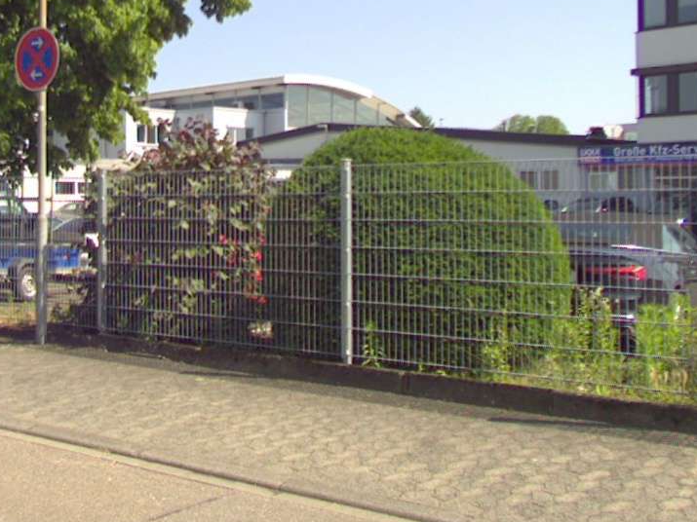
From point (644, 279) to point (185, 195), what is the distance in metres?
3.69

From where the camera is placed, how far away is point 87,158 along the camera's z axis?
9.35 m

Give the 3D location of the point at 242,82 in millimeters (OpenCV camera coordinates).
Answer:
(-8092, -13367, 74870)

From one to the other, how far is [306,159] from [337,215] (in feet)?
2.14

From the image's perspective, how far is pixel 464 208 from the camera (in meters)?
7.68

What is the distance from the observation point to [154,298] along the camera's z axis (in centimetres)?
871

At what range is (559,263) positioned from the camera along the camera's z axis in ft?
26.5

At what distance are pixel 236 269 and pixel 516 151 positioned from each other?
2.57 m

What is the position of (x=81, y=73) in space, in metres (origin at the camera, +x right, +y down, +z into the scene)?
(-3.21, -2.21, 11.40)

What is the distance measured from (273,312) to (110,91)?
3.13 metres

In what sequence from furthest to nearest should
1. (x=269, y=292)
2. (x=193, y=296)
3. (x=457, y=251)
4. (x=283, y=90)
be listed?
(x=283, y=90), (x=269, y=292), (x=193, y=296), (x=457, y=251)

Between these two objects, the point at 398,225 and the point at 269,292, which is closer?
the point at 398,225

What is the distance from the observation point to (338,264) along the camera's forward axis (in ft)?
25.6

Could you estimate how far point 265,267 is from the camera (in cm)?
1006

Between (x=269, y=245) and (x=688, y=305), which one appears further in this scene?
(x=269, y=245)

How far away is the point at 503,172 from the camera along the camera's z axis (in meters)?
7.91

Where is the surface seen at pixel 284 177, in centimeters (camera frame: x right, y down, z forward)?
(-54, -67, 823)

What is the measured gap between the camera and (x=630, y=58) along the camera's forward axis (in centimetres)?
4302

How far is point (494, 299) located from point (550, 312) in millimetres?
519

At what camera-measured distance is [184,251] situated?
8529mm

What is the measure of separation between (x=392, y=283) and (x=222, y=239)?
8.49 ft

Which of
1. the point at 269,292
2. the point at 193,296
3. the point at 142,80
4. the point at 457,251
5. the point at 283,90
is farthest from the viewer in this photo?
the point at 283,90
